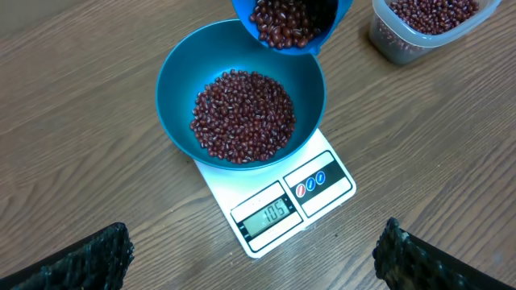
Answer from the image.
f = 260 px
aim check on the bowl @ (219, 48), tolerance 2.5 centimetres no
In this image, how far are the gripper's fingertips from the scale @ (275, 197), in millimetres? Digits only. 216
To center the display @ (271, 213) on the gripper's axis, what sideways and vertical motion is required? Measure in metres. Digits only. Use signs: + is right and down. [+0.015, +0.133]
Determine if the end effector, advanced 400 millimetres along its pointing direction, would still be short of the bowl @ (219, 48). no
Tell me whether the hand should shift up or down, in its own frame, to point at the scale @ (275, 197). down
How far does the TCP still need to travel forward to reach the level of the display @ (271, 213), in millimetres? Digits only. 168
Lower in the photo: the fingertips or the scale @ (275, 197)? the fingertips
